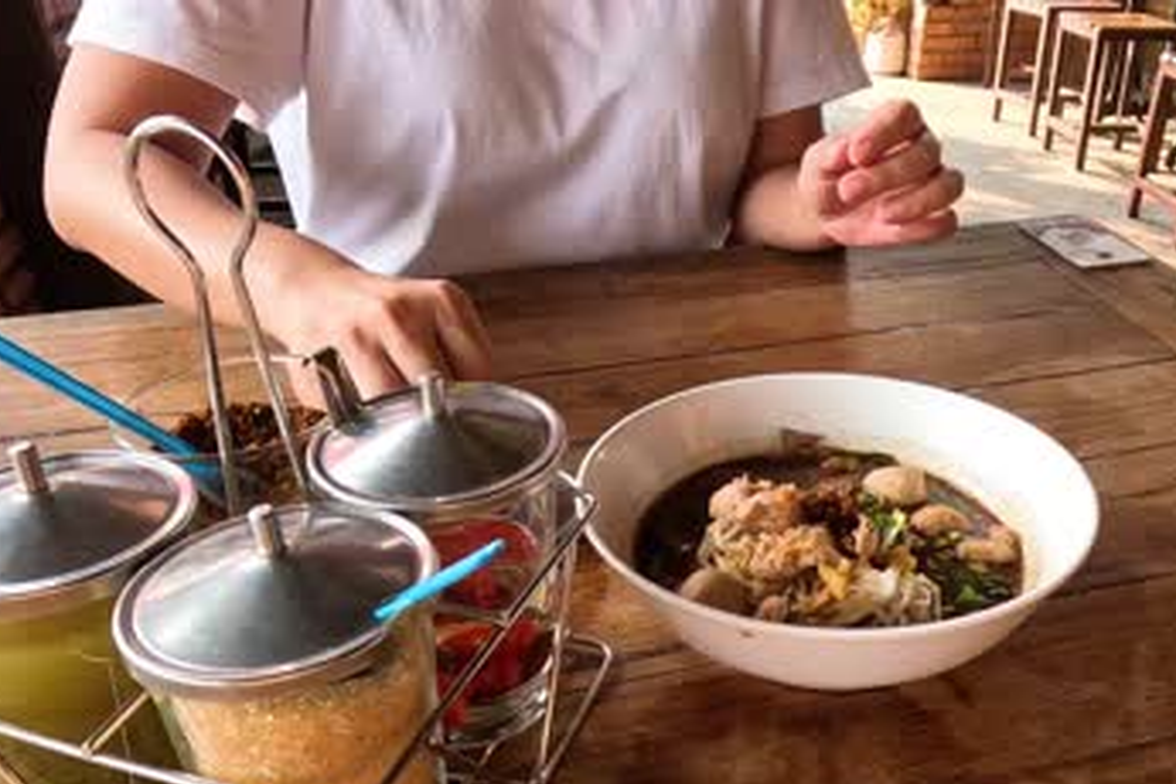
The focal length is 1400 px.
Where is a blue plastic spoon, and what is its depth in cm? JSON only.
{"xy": [438, 581], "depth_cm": 33.1}
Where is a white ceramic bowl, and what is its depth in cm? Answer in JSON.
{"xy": [853, 424], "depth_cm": 55.0}
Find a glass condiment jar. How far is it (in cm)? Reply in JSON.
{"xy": [461, 509], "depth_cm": 37.1}
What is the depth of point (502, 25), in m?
0.72
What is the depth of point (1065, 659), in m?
0.47
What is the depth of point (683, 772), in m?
0.43
